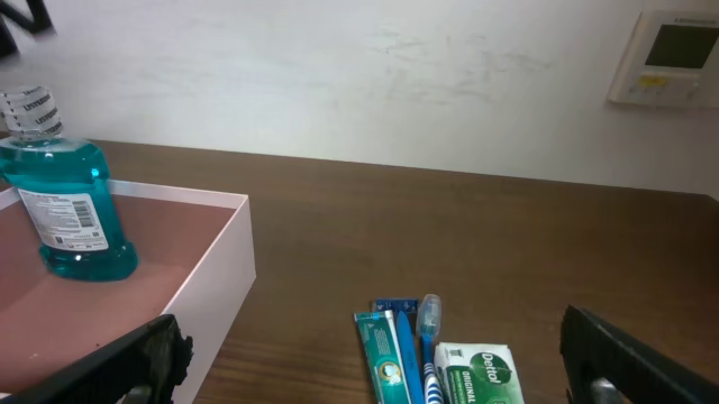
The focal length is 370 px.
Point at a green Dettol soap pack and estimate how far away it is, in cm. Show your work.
Position in the image: (475, 365)
Edge pixels: (438, 373), (516, 373)
Size in pixels = 516 − 438 = 78 px
Actual size ≈ 5.2 cm
Distance = focal length × actual size ÷ size in pixels = 370 × 5.2 ÷ 78 = 24.7 cm
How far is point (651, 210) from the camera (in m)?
0.559
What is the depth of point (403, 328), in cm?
29.4
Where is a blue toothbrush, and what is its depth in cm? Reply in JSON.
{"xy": [430, 309], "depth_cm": 30.6}
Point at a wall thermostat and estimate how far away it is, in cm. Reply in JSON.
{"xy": [667, 73], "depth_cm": 53.4}
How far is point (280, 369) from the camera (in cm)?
27.2
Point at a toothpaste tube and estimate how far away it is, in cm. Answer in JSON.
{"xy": [375, 323], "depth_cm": 30.5}
